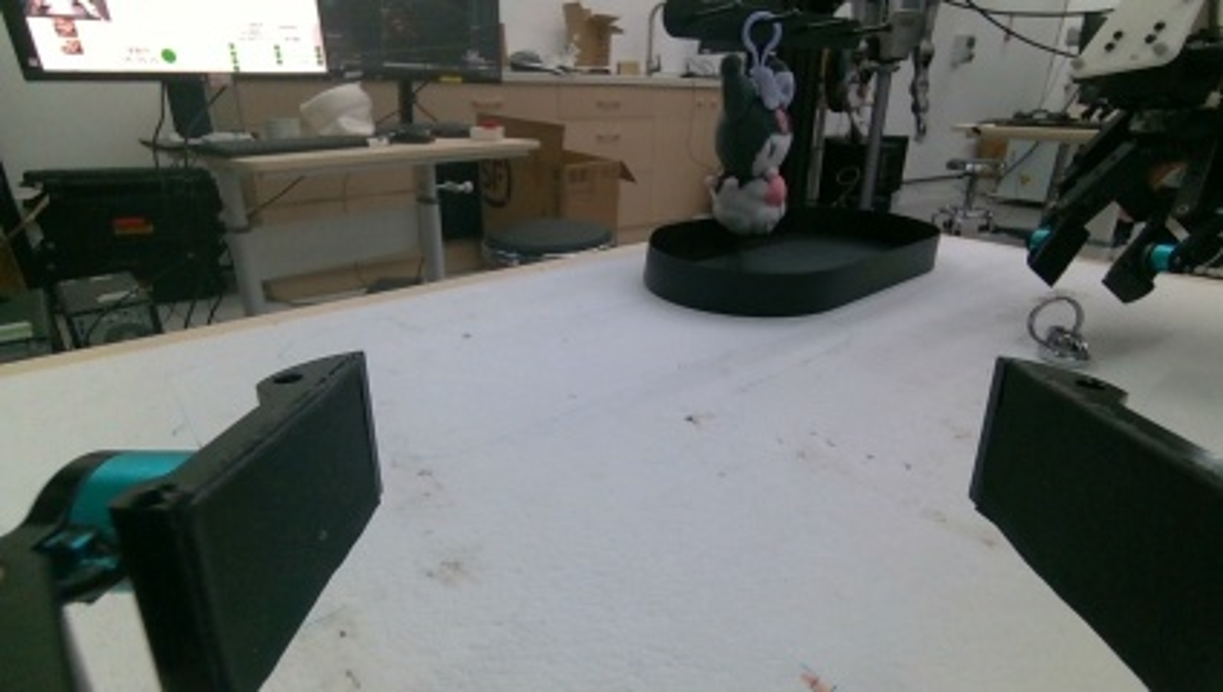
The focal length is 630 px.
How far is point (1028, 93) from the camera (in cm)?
375.4
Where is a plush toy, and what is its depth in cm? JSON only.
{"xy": [754, 136], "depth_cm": 48.7}
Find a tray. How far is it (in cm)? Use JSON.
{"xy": [774, 284], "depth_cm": 39.8}
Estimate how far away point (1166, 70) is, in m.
0.322
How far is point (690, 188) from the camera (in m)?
3.253
